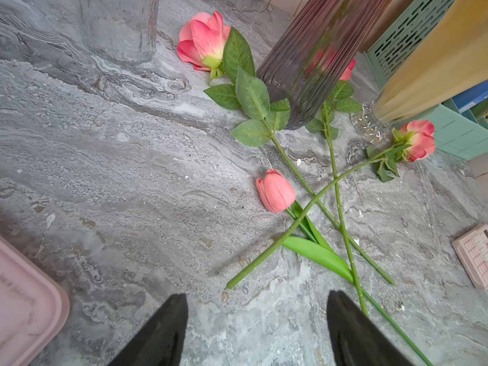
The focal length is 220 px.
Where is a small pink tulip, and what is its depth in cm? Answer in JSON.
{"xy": [276, 191], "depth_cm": 22.7}
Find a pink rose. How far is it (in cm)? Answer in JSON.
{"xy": [203, 36], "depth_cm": 26.5}
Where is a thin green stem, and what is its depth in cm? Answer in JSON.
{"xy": [280, 149], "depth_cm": 28.0}
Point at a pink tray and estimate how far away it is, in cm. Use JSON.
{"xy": [9, 303], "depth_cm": 12.1}
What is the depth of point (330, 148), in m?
0.334
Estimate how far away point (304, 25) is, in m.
0.230
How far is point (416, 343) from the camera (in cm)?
26.5
